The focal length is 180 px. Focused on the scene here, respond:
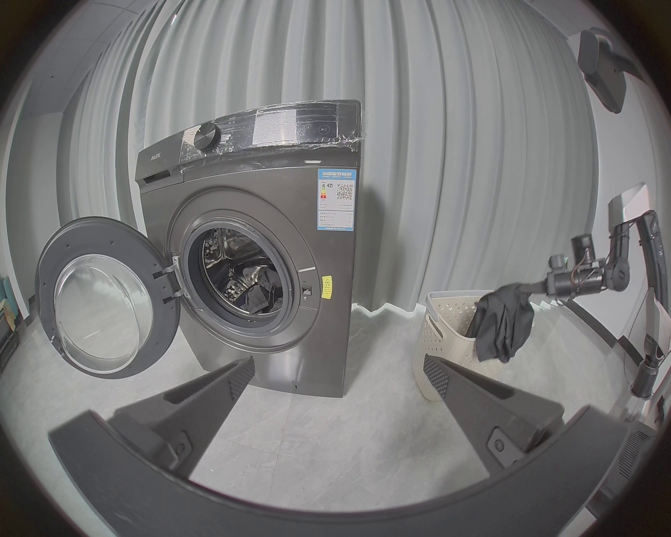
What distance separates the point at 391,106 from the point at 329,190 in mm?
702

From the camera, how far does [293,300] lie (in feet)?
1.351

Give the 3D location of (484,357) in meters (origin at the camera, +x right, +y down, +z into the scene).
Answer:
(0.390, 0.237, 0.362)

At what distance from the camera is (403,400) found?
1.835 ft

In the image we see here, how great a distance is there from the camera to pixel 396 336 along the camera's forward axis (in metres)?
0.888

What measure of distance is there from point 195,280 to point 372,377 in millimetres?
725

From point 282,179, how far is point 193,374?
860 millimetres

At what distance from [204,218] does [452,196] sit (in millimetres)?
1036

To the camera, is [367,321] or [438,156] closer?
[438,156]

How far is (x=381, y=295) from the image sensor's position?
1031 millimetres

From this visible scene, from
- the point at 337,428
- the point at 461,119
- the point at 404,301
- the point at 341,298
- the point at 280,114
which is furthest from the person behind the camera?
the point at 404,301

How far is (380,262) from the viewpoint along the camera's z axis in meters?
0.915

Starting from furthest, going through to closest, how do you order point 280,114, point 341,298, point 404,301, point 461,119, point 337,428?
1. point 404,301
2. point 461,119
3. point 337,428
4. point 341,298
5. point 280,114

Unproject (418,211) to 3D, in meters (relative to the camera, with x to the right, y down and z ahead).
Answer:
(0.417, -0.283, 0.848)

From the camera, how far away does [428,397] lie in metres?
0.540

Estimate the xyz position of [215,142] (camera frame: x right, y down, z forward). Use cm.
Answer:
(-23.2, -24.2, 26.7)

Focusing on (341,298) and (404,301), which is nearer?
(341,298)

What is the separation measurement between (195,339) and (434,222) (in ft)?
3.755

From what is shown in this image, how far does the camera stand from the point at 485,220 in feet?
2.658

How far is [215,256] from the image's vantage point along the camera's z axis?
688mm

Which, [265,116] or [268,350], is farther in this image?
[268,350]

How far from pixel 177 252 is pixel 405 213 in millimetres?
973

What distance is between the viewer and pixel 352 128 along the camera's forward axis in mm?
254
